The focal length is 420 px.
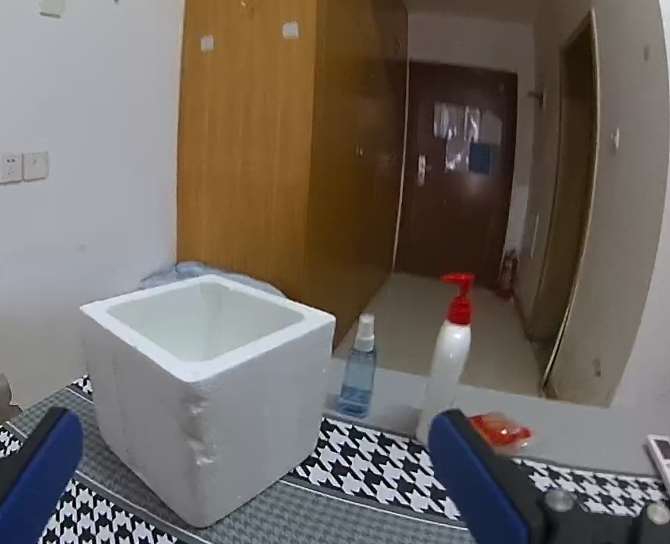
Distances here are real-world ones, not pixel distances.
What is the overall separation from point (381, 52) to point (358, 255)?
1.332 metres

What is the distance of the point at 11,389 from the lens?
0.966 m

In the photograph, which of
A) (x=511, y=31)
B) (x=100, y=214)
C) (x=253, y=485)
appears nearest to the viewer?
(x=253, y=485)

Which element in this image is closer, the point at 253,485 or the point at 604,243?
the point at 253,485

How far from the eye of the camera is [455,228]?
3846 mm

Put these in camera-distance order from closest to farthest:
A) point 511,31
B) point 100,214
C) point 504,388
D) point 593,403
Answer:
point 100,214 → point 593,403 → point 504,388 → point 511,31

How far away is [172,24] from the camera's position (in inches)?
55.32

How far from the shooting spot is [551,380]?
2.036 m

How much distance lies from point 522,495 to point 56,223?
1.368 m

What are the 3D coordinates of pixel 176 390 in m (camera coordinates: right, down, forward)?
(-0.106, 0.081, 0.261)

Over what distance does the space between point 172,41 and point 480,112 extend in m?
2.948

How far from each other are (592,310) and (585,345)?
0.157m

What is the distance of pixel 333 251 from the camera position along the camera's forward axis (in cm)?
195.0

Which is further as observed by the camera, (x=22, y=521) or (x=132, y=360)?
(x=132, y=360)

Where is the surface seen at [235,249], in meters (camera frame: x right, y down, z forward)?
(-0.400, -0.093, 1.652)

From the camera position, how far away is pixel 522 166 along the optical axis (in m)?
3.530

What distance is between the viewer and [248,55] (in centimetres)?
143.6

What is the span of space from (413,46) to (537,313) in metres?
2.610

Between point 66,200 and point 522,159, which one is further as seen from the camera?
point 522,159

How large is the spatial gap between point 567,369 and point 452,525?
1853mm

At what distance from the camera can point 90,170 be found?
1.183 meters

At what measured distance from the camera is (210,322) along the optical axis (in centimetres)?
44.8

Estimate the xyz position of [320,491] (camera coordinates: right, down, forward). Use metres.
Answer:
(-0.007, 0.214, 0.371)
